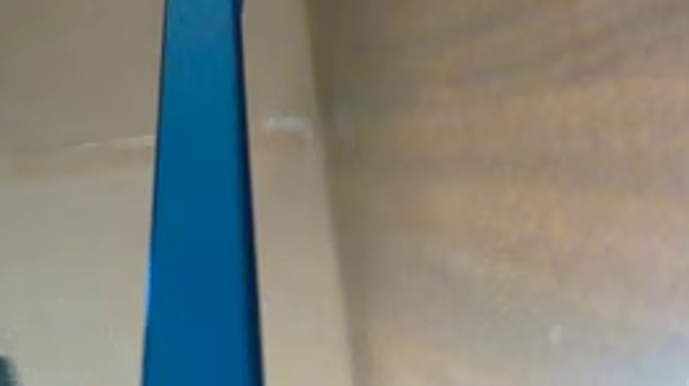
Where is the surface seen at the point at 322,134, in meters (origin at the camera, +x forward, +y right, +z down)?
(0.907, -0.026, -0.063)

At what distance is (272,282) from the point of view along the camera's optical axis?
0.915m

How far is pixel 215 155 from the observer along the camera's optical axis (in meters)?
0.082

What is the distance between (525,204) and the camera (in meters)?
0.461

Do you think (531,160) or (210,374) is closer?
(210,374)

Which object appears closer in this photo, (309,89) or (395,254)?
(395,254)

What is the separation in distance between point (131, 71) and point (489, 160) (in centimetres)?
48.9

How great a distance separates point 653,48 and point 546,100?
0.289ft

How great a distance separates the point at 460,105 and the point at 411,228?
0.501 ft

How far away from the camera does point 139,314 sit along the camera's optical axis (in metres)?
0.878

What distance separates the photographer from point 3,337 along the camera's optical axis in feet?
2.791

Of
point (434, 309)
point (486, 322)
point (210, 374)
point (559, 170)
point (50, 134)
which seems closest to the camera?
point (210, 374)

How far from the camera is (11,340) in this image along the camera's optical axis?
0.852m

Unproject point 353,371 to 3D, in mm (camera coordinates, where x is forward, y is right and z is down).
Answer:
(932, 6, 189)

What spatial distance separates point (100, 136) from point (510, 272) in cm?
51.4

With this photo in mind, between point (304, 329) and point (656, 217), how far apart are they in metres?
0.607

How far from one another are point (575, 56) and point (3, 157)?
642 mm

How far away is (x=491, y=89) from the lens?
48.2 centimetres

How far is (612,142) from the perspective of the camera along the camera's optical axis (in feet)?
1.227

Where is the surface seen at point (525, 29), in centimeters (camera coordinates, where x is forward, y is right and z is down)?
(43.0, 8.8, -8.1)

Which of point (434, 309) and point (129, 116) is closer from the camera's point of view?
point (434, 309)

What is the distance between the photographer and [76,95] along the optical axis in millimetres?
855

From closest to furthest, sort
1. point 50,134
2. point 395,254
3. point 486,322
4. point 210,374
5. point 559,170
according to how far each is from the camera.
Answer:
point 210,374
point 559,170
point 486,322
point 395,254
point 50,134
